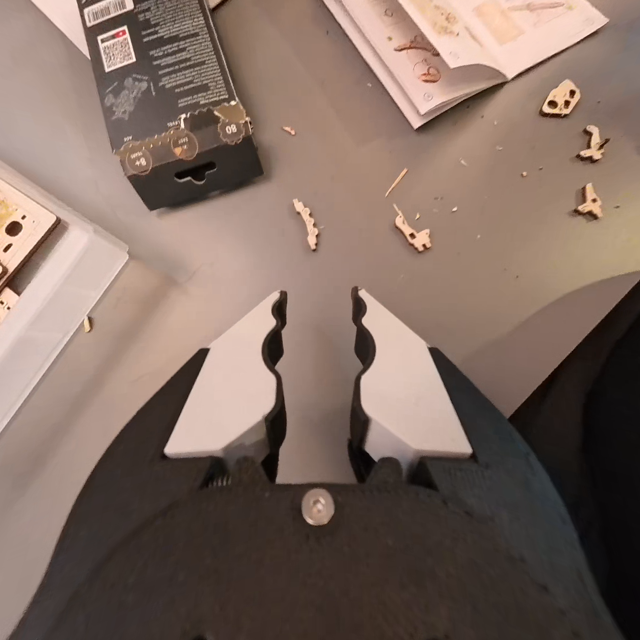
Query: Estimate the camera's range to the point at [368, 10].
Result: Roughly 200 millimeters from the viewpoint.
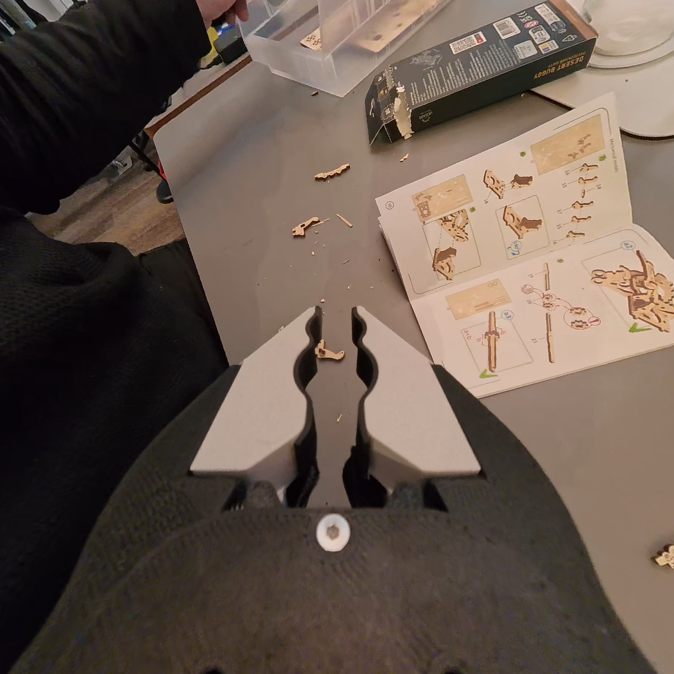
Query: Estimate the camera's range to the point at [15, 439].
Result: Roughly 149 millimeters from the viewpoint.
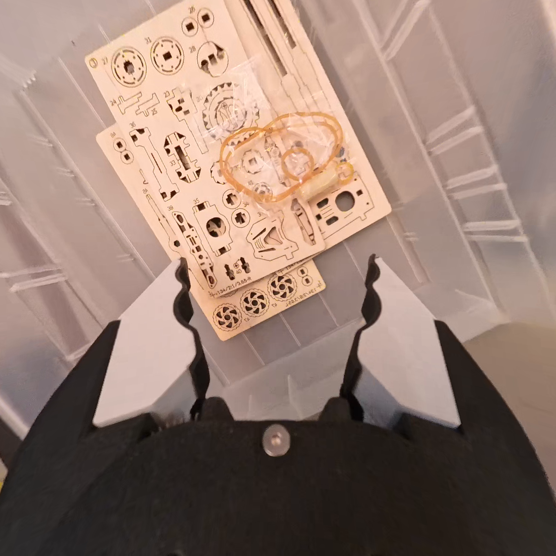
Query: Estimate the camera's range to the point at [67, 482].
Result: Roughly 47 millimeters from the viewpoint.
